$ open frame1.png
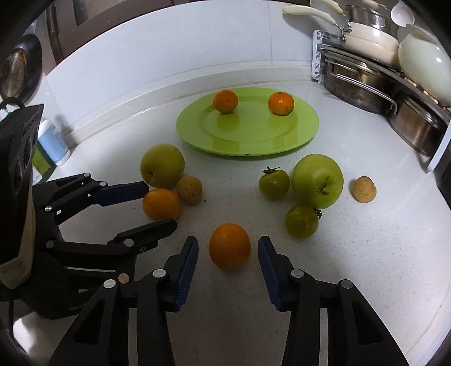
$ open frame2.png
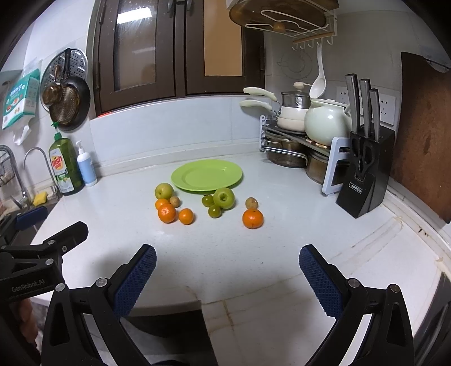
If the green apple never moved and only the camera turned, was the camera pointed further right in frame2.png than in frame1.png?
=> yes
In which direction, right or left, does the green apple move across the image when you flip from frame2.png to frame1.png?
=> right
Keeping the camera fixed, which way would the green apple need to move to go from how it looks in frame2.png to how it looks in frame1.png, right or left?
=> right
